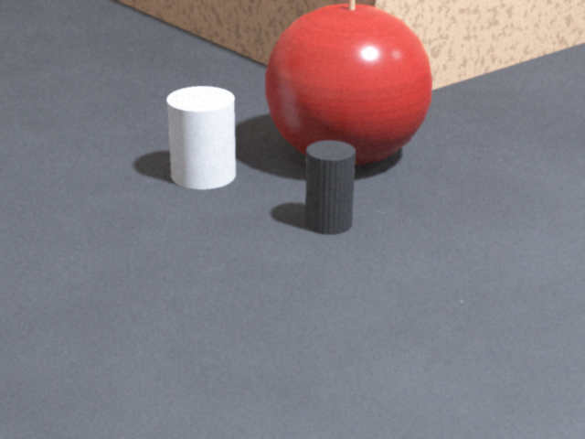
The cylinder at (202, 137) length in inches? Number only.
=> 1.6
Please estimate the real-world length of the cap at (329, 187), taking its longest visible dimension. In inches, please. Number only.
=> 1.3
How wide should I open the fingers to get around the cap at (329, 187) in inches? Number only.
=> 0.7
